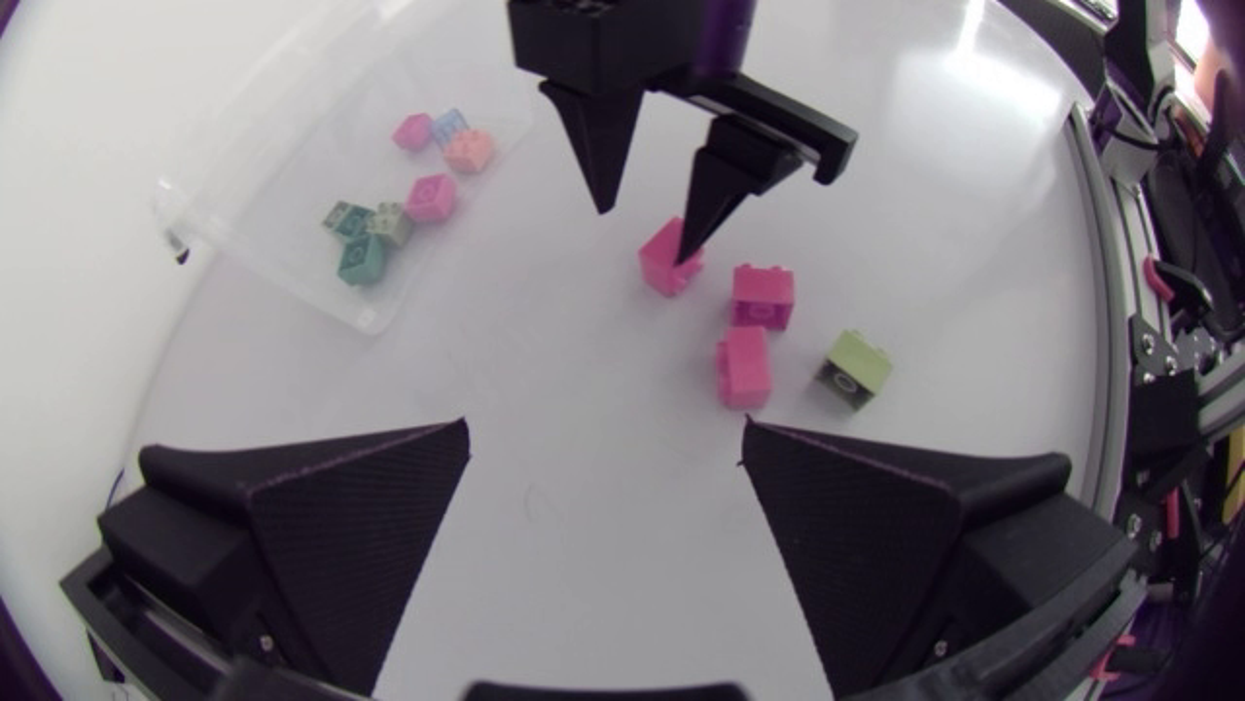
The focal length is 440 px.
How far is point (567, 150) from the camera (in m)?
0.33
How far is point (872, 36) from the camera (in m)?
0.34
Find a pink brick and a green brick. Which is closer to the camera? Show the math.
Pink brick: at (668, 275), depth ≈ 23.5 cm
Green brick: at (360, 269), depth ≈ 29.1 cm
Compare the depths: 23.5 < 29.1
Answer: pink brick
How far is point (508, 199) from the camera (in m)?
0.32
